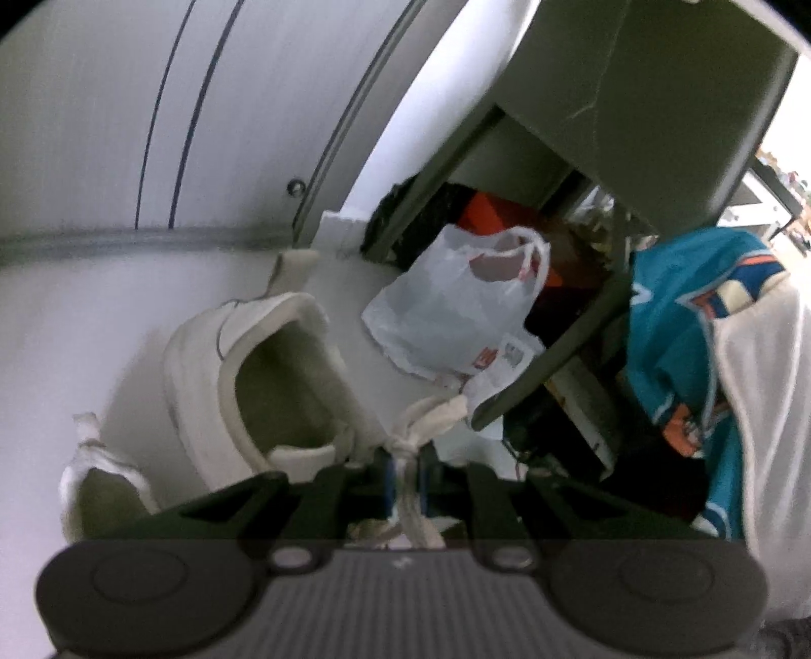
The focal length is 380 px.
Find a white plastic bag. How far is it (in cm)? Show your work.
Position in the image: (443, 319)
Edges: (421, 254), (504, 336)
Apparent size = √((504 - 421)² + (336 - 254)²) = 117 px
True size ≈ 16.5 cm
Distance from the camera = focal length × true size / apparent size = 380 × 16.5 / 117 = 53.6 cm
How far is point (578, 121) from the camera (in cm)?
38.3
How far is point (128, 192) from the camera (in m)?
0.36
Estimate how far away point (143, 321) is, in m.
0.38
